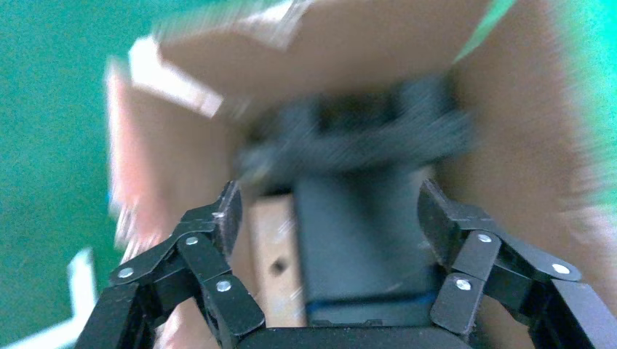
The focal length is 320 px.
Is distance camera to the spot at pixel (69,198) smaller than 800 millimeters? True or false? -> True.
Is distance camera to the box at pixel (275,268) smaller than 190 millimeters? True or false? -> False.
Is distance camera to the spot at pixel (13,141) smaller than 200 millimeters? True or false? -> False.
